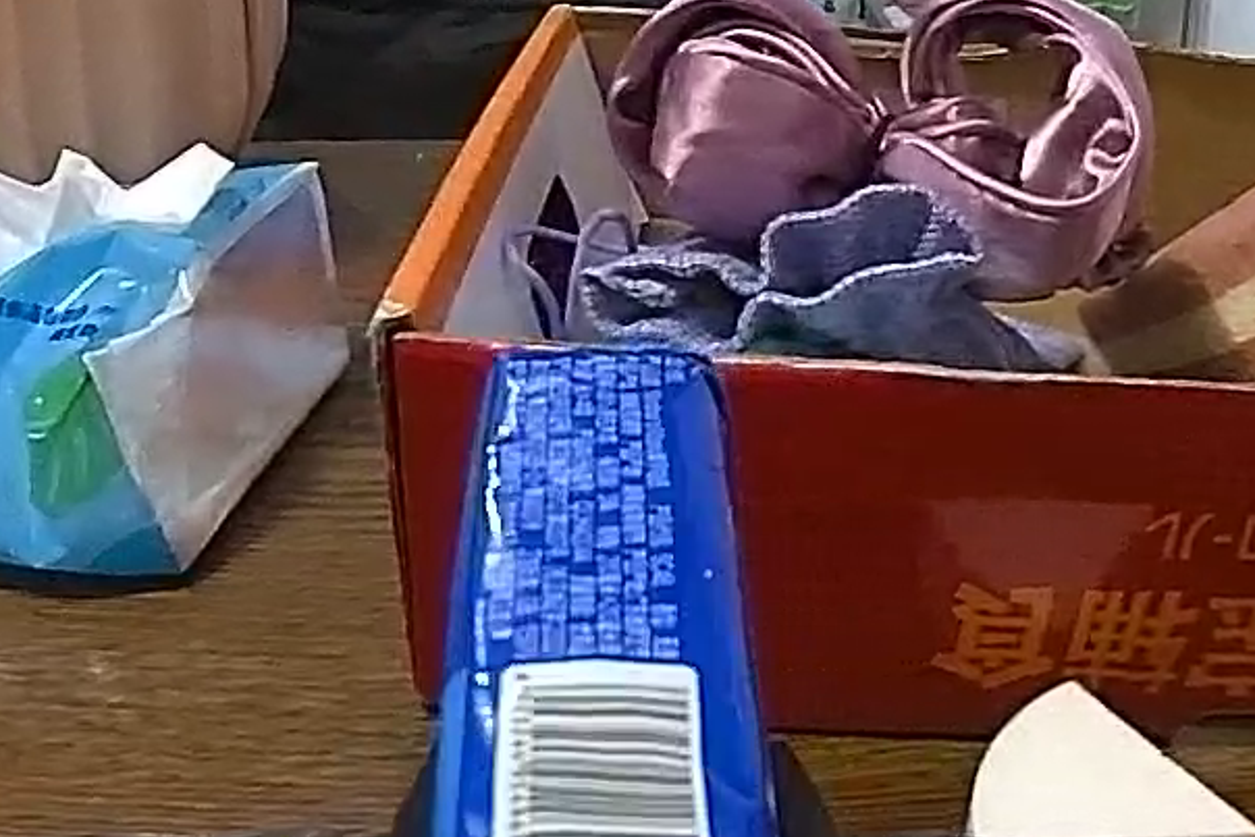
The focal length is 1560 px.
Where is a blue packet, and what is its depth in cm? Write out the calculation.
Location: (595, 671)
Endpoints: (433, 773), (769, 773)
Apparent size = 769 - 433 = 336 px
Real size ≈ 2.4 cm
Depth = focal length × real size / apparent size = 1560 × 2.4 / 336 = 11.1 cm
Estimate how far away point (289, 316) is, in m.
0.333
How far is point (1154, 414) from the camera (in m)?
0.214
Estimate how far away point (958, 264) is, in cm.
26.7
